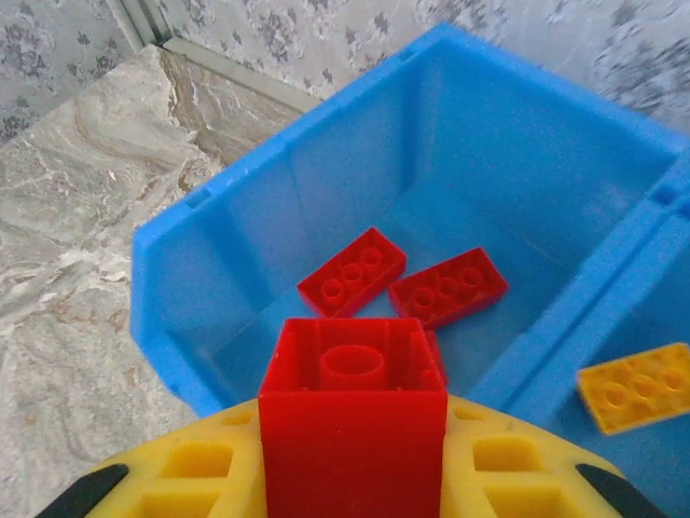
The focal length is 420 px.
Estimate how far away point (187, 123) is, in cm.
38.1
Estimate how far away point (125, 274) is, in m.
0.303
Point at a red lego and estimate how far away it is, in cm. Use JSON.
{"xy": [353, 396], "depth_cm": 6.7}
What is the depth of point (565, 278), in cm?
26.6
